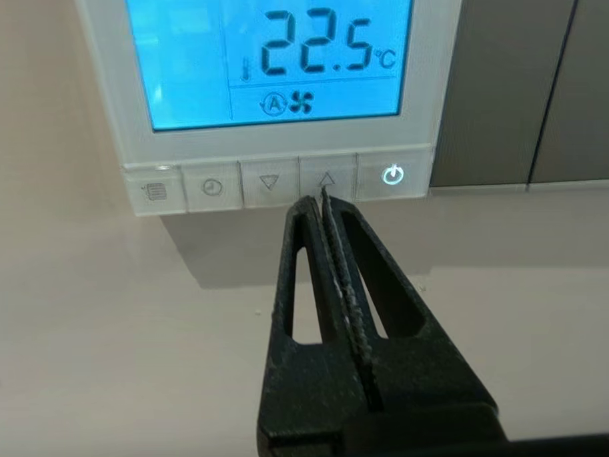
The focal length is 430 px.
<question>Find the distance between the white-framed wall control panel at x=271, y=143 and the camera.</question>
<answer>11.3 centimetres</answer>
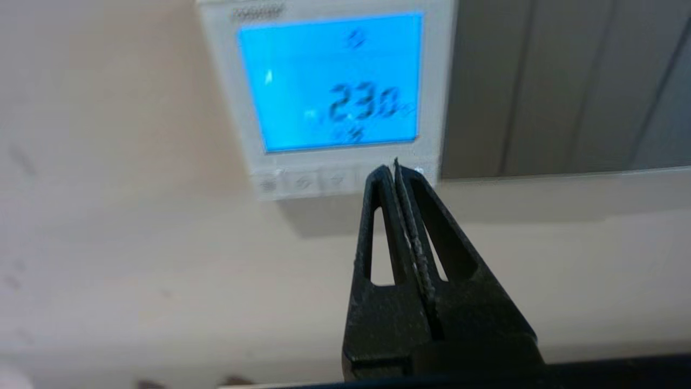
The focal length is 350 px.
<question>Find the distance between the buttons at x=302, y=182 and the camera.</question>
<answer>15.7 centimetres</answer>
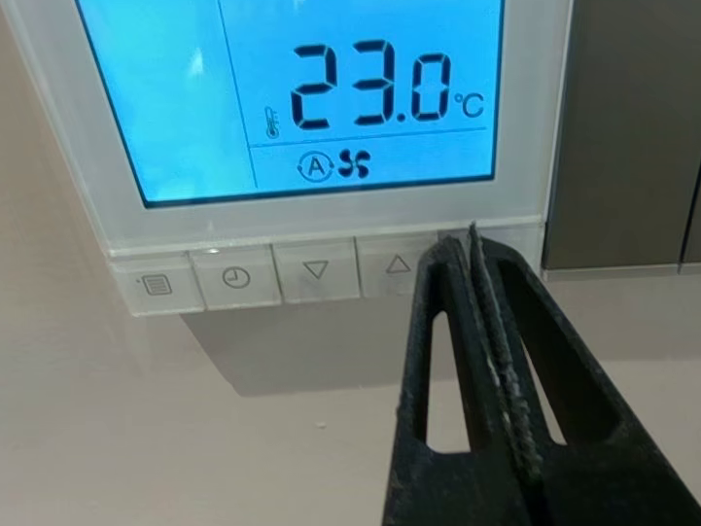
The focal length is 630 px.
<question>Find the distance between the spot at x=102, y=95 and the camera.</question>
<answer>10.4 centimetres</answer>
